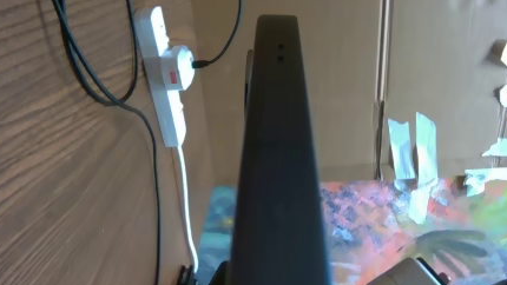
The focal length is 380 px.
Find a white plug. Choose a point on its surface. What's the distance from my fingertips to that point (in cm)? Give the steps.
Where the fingertips would meet: at (244, 281), depth ≈ 9.5 cm
White plug: at (168, 61), depth ≈ 50.7 cm
Ahead = object depth - fingertip depth = 50.7 - 9.5 = 41.2 cm
Right of the fingertips ≈ -10.6 cm
Down from the fingertips ≈ -14.5 cm
Distance = sqrt(ahead^2 + right^2 + down^2) = sqrt(41.2^2 + (-10.6)^2 + (-14.5)^2) = 44.9 cm
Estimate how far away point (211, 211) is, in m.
1.12
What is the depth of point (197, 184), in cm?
81.7
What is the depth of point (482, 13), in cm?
88.2
